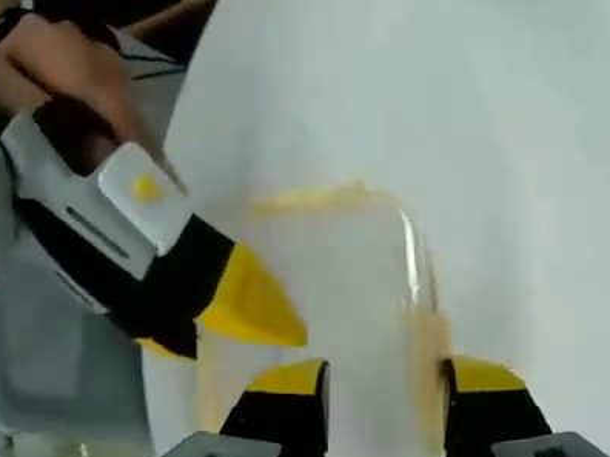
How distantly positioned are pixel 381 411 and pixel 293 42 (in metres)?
0.34

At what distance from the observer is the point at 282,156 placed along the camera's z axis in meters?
0.26

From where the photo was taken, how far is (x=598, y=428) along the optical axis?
11.5 cm

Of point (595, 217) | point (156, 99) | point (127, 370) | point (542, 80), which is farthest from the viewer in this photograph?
point (156, 99)

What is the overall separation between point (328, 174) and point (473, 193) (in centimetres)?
10.6

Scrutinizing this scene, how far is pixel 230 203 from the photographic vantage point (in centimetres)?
27.3

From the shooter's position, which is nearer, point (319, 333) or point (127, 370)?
point (319, 333)

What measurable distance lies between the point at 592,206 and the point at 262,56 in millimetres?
339

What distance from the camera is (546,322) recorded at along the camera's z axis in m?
0.15

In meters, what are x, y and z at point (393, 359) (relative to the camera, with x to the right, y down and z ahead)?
(0.052, 0.084, 0.189)

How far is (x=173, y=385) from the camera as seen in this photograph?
25.5 cm

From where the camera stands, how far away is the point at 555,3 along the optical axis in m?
0.20

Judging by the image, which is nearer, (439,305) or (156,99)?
(439,305)

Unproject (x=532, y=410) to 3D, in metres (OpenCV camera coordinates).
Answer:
(0.053, 0.048, 0.058)

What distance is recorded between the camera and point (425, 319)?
0.19 metres

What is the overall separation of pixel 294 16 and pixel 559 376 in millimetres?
425

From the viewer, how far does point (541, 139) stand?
0.592 ft

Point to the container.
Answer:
(347, 351)
